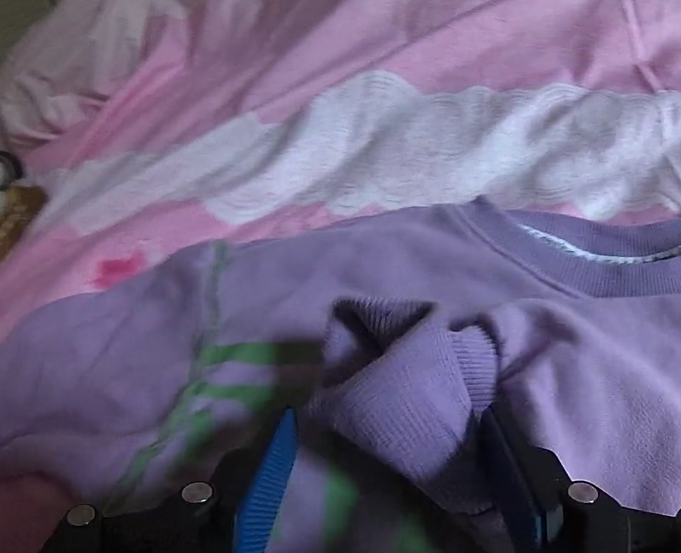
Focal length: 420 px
Input: Can you tell if the pink bedspread near (449, 51) is closer to the camera than the point near (415, 376)? (yes/no)
Output: No.
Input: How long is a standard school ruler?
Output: About 30 centimetres
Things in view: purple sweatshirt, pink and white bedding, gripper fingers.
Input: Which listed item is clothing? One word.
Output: Sweatshirt
Input: How far is the spot at (677, 436) from me, looking through this camera?
Output: About 0.096 m.
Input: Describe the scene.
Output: A purple sweatshirt with green markings lies on pink and white bedding. Part of it is bunched up near the jaws of a black gripper with blue pads, which reach in from the bottom of the view.
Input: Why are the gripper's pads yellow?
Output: The gripper's pads aren't yellow; they are blue.
